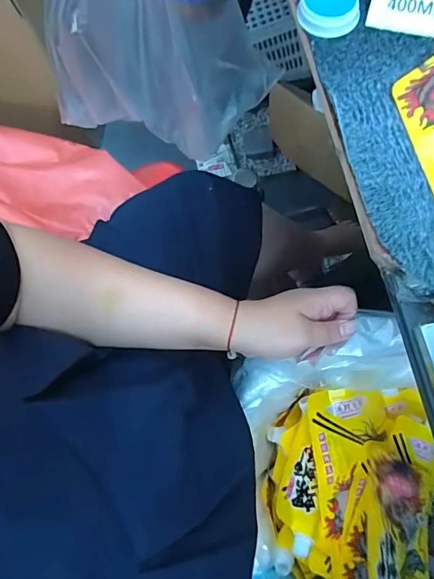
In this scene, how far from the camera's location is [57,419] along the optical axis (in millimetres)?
293

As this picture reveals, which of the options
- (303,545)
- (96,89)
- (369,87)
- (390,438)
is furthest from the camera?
(96,89)

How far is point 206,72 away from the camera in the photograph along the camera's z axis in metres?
0.741

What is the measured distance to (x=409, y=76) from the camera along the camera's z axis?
0.380 m

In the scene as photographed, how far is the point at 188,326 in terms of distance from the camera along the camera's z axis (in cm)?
40.2

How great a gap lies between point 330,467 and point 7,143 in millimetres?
891

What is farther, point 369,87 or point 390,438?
point 390,438

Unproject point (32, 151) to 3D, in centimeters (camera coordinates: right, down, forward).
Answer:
(-37.2, -28.7, 95.3)

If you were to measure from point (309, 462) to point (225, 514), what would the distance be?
14.4 cm

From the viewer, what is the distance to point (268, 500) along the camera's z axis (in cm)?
51.7

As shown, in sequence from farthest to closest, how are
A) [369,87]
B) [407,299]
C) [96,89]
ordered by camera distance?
[96,89]
[369,87]
[407,299]

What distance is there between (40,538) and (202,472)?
0.172m

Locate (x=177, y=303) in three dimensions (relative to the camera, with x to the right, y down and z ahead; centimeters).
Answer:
(-3.2, 1.5, 39.7)

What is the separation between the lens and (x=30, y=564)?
0.754 feet

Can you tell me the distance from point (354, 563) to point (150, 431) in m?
0.311

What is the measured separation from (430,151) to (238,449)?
34.6 centimetres

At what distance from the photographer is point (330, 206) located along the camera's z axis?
3.257 ft

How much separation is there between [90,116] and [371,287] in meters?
0.627

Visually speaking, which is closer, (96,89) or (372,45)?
(372,45)

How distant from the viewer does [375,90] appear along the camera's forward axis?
0.395m

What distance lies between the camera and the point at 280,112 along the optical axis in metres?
0.959

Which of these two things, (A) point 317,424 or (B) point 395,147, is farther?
(A) point 317,424

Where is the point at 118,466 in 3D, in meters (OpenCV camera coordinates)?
(-0.069, 0.132, 0.324)
